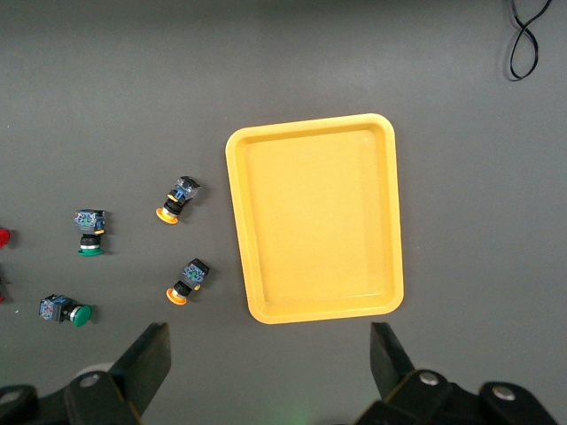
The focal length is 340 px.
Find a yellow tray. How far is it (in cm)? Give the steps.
Position in the image: (314, 221)
Edges: (307, 120), (329, 319)
Apparent span = sqrt((329 - 307)^2 + (319 - 120)^2) = 200 px
Actual span: about 33.6 cm
Distance = focal length * actual span / apparent span = 340 * 33.6 / 200 = 57.1 cm
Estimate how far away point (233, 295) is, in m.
0.62
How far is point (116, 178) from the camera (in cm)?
59.1
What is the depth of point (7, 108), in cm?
57.5
